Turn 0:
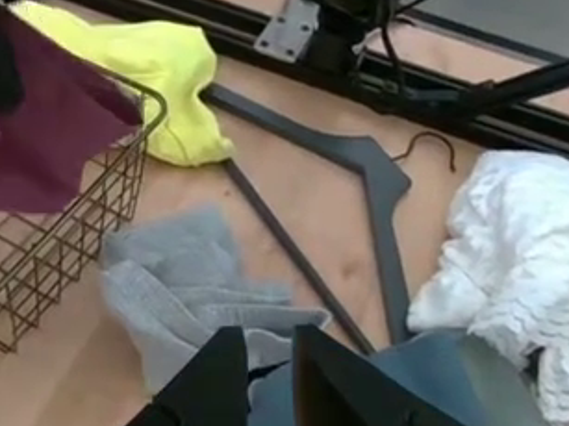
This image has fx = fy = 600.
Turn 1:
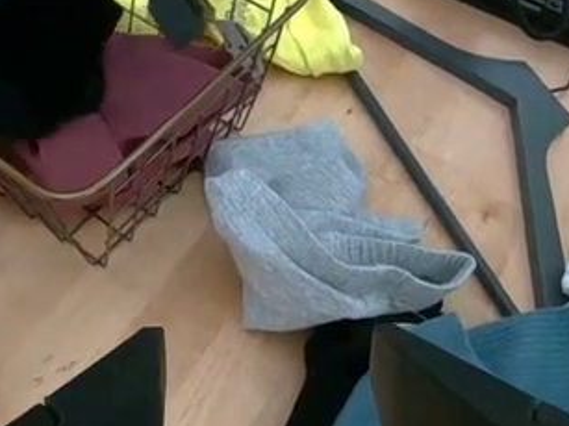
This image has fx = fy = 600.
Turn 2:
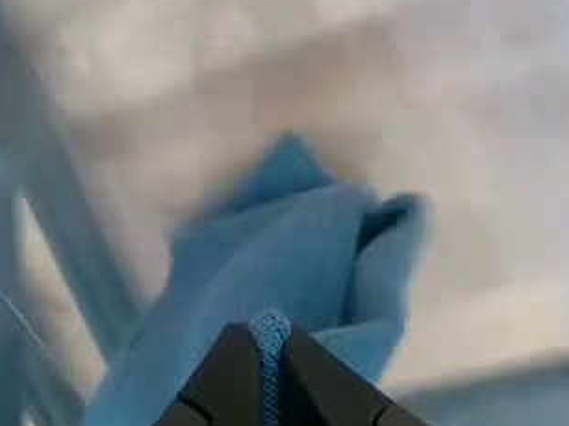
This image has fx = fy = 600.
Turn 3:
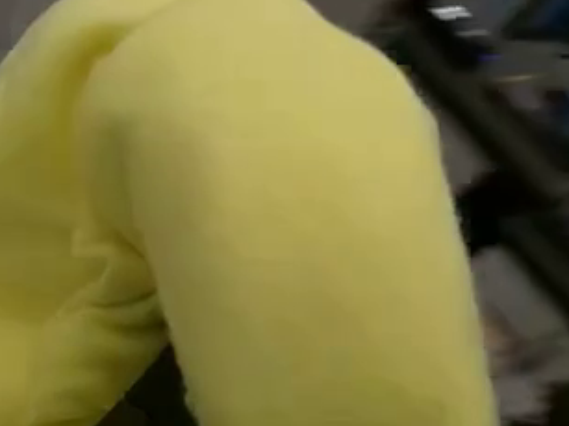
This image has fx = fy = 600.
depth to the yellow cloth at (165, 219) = 79 mm
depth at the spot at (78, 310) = 107 mm
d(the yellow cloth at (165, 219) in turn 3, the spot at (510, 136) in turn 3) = 1059 mm
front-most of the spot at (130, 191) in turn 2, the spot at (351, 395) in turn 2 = The spot at (351, 395) in turn 2
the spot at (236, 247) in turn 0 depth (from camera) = 484 mm
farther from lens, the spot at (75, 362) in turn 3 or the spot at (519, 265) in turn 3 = The spot at (519, 265) in turn 3
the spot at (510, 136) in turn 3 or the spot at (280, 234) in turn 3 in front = The spot at (280, 234) in turn 3
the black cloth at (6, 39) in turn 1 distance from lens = 338 mm
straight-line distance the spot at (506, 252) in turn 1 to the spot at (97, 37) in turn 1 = 315 mm
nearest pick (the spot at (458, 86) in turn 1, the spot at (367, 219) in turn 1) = The spot at (367, 219) in turn 1
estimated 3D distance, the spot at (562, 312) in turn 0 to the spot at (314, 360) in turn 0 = 375 mm
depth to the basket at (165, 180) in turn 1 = 409 mm
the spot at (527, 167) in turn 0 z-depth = 508 mm
